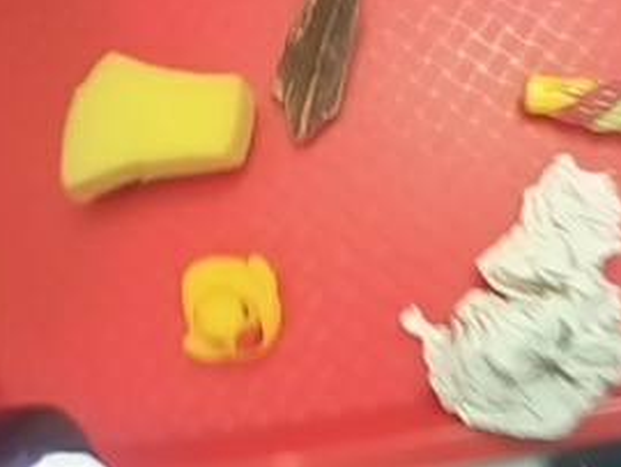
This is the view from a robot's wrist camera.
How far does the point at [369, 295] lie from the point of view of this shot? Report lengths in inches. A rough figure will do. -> 10
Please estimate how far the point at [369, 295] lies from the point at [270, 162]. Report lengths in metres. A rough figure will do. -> 0.05
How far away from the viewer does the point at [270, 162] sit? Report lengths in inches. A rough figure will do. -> 10
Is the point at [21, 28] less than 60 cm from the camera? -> Yes.
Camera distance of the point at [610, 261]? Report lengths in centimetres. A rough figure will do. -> 23
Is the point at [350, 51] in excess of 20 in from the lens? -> No.
